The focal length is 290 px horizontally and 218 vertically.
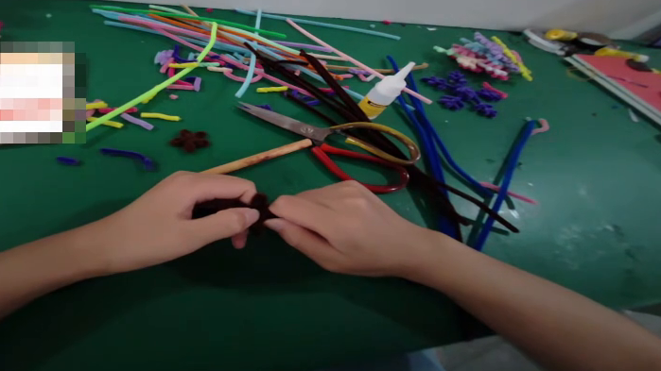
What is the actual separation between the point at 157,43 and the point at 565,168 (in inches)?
21.96

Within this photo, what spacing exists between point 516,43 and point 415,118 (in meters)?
0.45

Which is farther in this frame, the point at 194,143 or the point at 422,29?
the point at 422,29

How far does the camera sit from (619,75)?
618mm

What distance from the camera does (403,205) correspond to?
0.32 m

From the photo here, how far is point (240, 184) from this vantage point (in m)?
0.20

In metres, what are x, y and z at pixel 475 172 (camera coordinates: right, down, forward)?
(0.155, -0.023, 0.368)

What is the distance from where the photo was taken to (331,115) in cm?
33.5

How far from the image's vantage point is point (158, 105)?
0.883 feet

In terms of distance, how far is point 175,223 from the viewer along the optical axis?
16.7cm

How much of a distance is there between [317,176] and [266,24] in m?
0.36

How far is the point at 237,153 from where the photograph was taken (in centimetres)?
27.9

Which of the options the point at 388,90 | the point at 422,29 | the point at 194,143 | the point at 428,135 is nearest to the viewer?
the point at 194,143

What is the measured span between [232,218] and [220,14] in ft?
1.46

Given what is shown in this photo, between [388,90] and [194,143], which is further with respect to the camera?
[388,90]

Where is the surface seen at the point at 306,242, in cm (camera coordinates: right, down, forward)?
(-1.6, 4.7, 20.3)

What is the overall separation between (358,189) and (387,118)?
0.20 m

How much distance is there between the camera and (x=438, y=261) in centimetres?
23.8

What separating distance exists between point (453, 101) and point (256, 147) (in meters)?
0.30

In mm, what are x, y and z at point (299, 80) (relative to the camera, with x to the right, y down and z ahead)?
(-35, -174, 347)

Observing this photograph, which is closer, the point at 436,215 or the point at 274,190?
the point at 274,190

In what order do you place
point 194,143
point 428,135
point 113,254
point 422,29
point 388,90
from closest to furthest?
point 113,254 < point 194,143 < point 388,90 < point 428,135 < point 422,29

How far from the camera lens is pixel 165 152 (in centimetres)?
25.0
